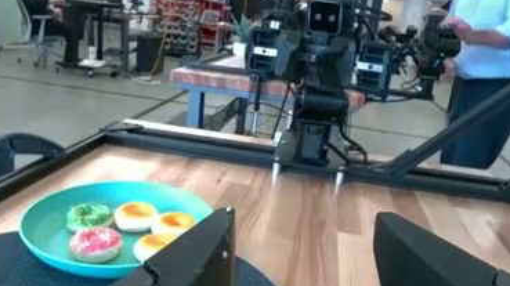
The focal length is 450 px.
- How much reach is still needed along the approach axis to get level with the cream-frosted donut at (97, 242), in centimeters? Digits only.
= 29.4
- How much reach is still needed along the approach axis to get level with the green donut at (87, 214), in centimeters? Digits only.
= 35.0
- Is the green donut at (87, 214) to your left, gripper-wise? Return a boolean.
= true
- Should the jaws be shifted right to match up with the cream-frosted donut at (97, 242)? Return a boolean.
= false
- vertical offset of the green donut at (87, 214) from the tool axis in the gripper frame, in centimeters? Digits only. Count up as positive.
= -17.5
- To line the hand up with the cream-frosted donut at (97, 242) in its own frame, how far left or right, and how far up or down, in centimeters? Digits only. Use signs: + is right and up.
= (-18.8, -17.8)
